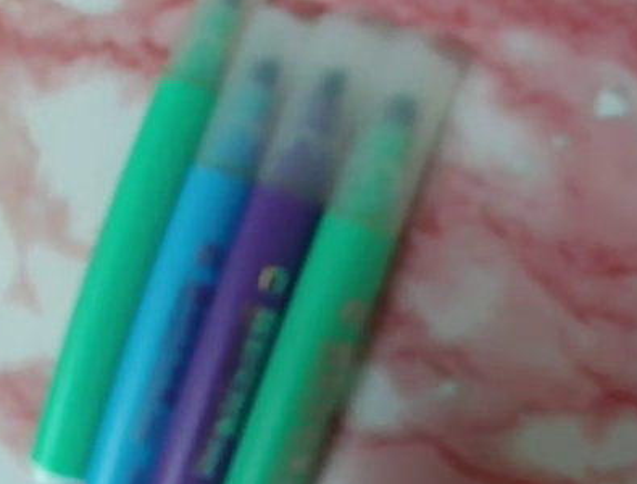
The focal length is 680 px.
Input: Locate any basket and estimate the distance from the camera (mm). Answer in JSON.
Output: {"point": null, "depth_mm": null}
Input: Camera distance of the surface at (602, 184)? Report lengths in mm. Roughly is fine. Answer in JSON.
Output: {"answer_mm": 121}
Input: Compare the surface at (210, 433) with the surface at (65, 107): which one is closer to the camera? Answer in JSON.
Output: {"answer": "surface at (210, 433)"}
